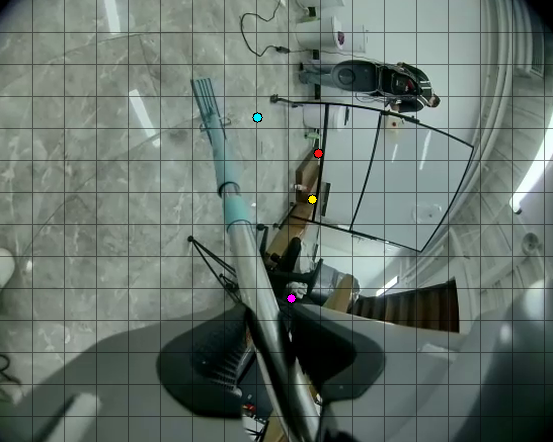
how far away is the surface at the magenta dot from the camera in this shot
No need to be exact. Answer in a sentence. Looking through the camera, the surface at the magenta dot is about 1.02 meters away.
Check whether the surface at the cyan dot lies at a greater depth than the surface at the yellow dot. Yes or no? no
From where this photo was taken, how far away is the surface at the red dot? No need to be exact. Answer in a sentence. Looking through the camera, the surface at the red dot is about 2.64 meters away.
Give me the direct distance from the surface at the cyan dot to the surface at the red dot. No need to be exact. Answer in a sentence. The distance of the surface at the cyan dot from the surface at the red dot is about 1.94 meters.
